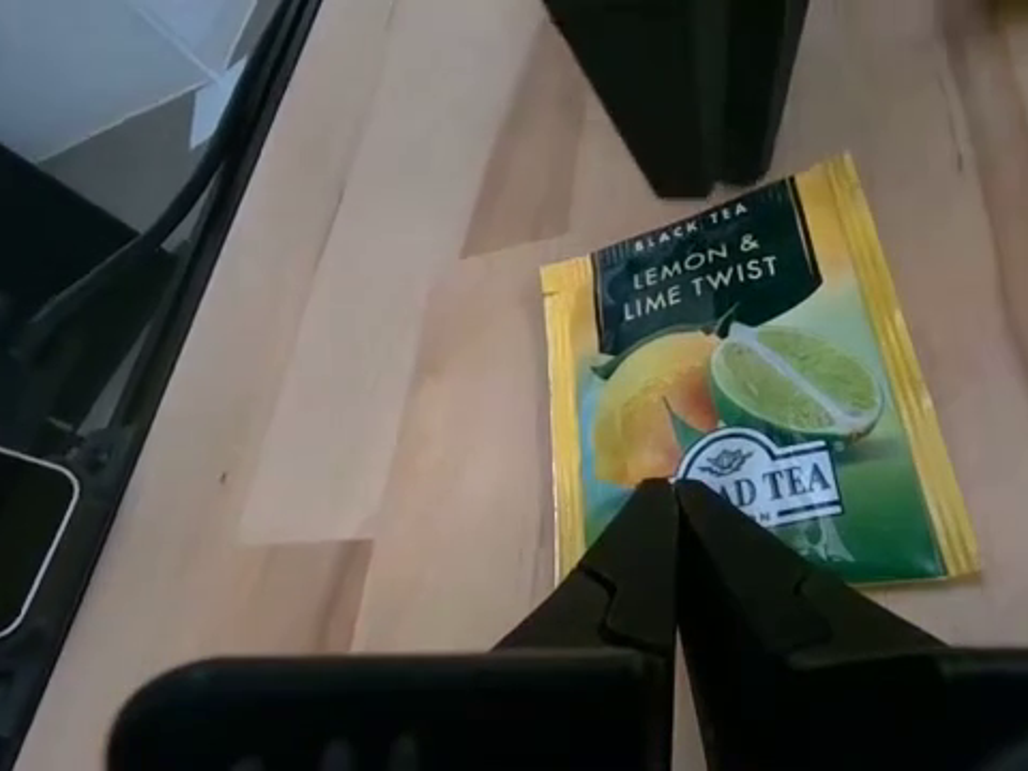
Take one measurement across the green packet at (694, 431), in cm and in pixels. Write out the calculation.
Physical span ≈ 5.8 cm
Endpoints: (554, 476), (916, 361)
Apparent span = √((916 − 554)² + (476 − 361)²) = 380 px
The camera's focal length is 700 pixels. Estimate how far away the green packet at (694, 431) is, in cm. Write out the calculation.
Depth = focal length × physical span ÷ apparent span = 700 × 5.8 ÷ 380 = 10.7 cm
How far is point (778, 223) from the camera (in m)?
0.117
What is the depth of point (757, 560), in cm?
7.6
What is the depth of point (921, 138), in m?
0.115
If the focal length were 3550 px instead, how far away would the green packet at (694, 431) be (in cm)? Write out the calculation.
Depth = focal length × physical span ÷ apparent span = 3550 × 5.8 ÷ 380 = 54.2 cm
